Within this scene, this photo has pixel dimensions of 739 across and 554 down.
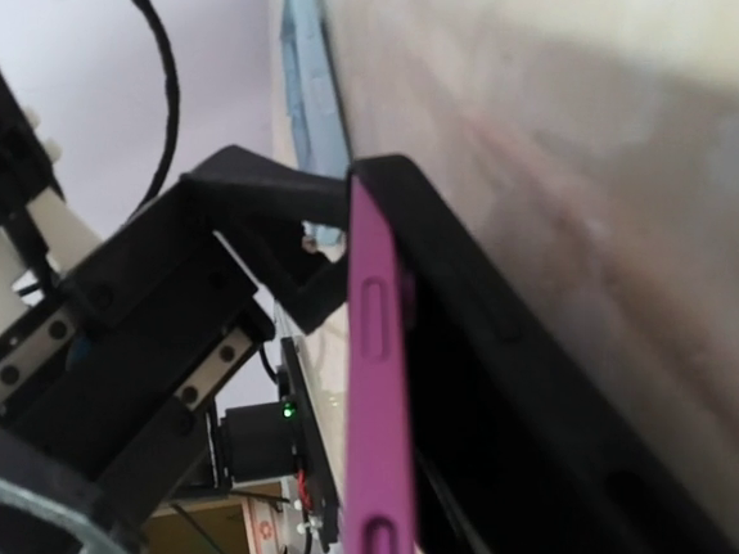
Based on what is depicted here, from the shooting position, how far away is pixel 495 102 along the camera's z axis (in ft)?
0.485

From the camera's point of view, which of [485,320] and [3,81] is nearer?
[485,320]

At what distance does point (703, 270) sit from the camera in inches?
3.52

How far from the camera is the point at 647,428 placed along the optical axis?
0.106 m

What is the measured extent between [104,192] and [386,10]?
1.550 feet

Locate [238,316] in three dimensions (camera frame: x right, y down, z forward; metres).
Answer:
(-0.046, 0.014, 0.228)

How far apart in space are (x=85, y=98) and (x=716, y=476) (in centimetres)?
59.8

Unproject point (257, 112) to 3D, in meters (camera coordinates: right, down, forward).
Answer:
(-0.107, -0.158, 0.615)

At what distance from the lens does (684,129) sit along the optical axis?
0.293ft

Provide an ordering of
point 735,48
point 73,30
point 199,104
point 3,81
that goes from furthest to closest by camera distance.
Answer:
1. point 199,104
2. point 73,30
3. point 3,81
4. point 735,48

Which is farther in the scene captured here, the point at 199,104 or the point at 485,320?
the point at 199,104

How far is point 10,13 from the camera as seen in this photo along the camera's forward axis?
50.4 centimetres

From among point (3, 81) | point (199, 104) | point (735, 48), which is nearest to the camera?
point (735, 48)

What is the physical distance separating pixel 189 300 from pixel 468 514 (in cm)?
13.7

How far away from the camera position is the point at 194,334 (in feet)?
0.683

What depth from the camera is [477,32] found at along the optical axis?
0.152m

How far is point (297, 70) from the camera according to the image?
0.381 metres

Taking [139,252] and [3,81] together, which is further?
[139,252]

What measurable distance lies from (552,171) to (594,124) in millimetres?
18

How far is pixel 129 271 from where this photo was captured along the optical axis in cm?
19.0

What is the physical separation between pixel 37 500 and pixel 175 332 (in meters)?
0.098

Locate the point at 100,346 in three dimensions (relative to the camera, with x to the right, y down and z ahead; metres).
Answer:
(-0.081, 0.021, 0.188)

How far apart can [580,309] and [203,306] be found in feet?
0.427
